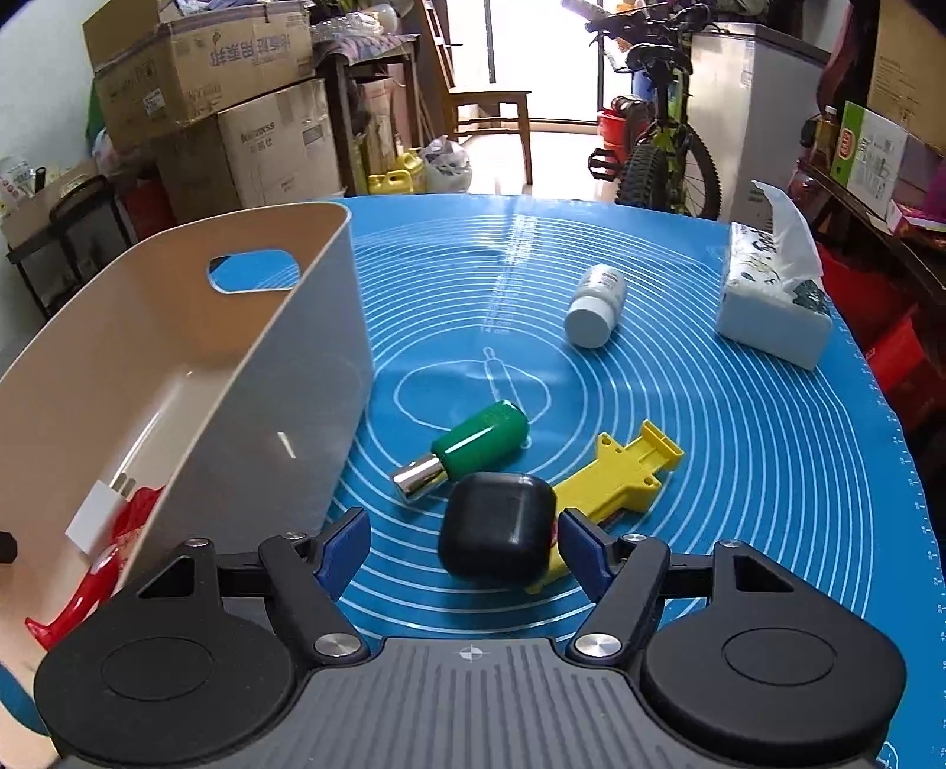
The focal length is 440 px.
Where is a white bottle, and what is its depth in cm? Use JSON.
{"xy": [596, 305], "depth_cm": 27.6}
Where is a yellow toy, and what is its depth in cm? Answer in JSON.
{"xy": [619, 479], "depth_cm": 19.9}
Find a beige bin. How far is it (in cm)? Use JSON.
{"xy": [162, 377], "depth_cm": 28.7}
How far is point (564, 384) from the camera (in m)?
0.276
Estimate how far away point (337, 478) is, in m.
0.226
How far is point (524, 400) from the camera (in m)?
0.269
